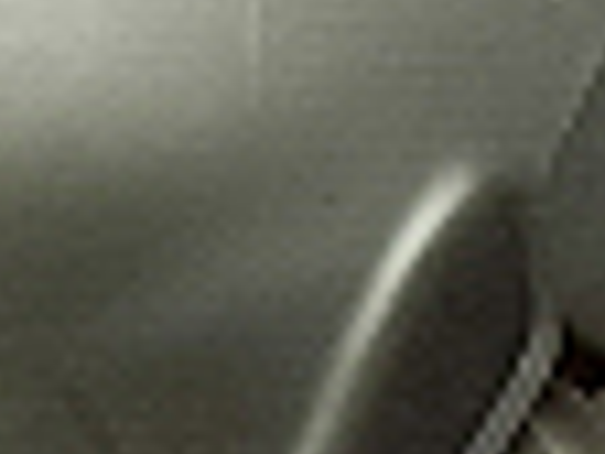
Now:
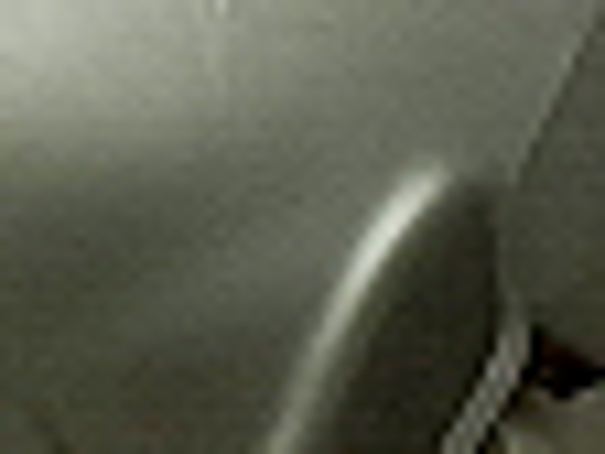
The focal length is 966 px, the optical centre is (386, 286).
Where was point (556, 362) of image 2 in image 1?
[585, 358]
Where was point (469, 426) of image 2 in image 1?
[502, 421]
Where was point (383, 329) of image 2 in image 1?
[416, 325]
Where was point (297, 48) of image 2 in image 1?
[333, 49]
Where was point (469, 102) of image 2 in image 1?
[500, 102]
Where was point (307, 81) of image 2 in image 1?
[343, 81]
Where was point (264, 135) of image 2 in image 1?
[301, 134]
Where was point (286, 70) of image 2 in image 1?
[322, 70]
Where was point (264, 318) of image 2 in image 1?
[300, 314]
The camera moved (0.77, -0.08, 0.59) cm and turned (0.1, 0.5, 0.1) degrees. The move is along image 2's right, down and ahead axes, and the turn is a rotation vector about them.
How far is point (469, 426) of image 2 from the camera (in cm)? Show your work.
Match in image 1: (502, 421)
Lens distortion: small
Without the rotation = (502, 421) rotated by (-0.1, -0.5, -0.1) degrees = (494, 422)
Shift in x = 494 - 469 = 25 px
Pixels from centre = 494 - 386 = 108 px
Depth = (focal length * move right - pixels from centre * move ahead) / shift = (966 * 0.77 - 108 * 0.59) / 25 = (743.82 - 63.72) / 25 = 680.1 / 25 = 27.2 cm
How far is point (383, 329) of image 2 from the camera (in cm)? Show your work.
Match in image 1: (416, 325)
Lens distortion: small
Without the rotation = (416, 325) rotated by (-0.1, -0.5, -0.1) degrees = (408, 327)
Shift in x = 408 - 383 = 25 px
Pixels from centre = 408 - 386 = 22 px
Depth = (focal length * move right - pixels from centre * move ahead) / shift = (966 * 0.77 - 22 * 0.59) / 25 = (743.82 - 12.98) / 25 = 730.84 / 25 = 29.2 cm
